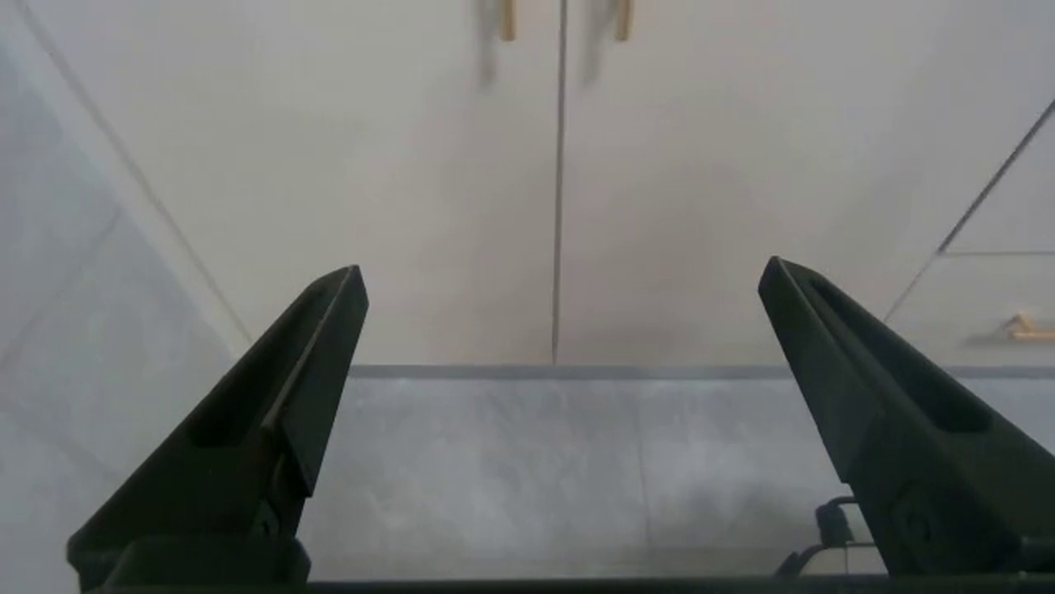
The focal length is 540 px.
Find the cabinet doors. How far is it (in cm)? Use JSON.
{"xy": [724, 182], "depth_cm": 48.6}
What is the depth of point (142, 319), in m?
0.530
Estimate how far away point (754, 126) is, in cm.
44.2
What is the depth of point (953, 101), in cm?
42.4
